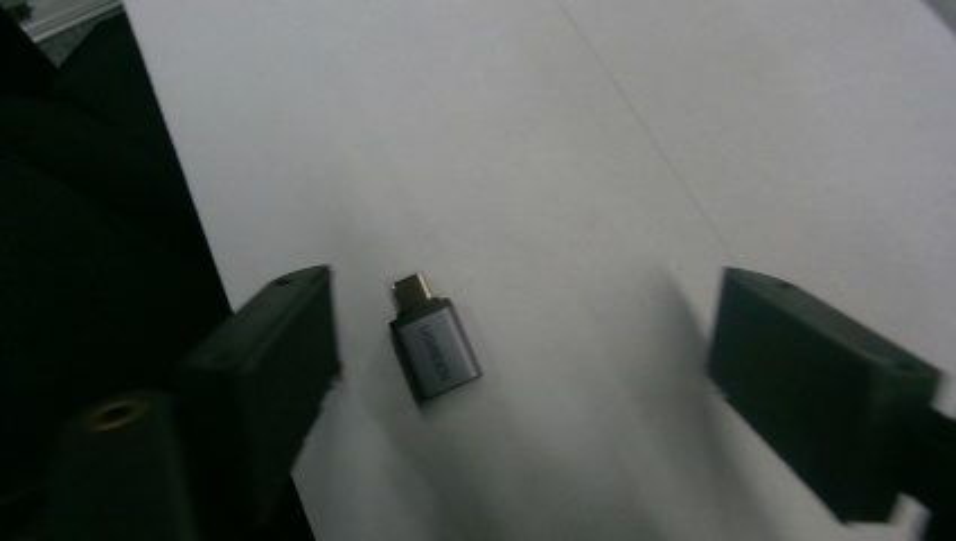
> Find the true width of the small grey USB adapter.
Approximately 15 millimeters.
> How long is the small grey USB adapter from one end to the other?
Around 27 millimeters, longest side.
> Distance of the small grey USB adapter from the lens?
Looks like 103 millimeters.
